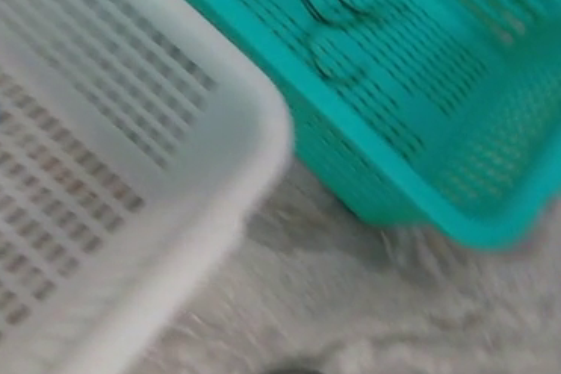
Assuming the white basket at <142, 138> stays put, should the teal basket at <448, 35> be carried down or up in the picture to reach it?
A) down B) up
A) down
Seen in the photo, is the white basket at <142, 138> positioned left or right of the teal basket at <448, 35>?
A) left B) right
A) left
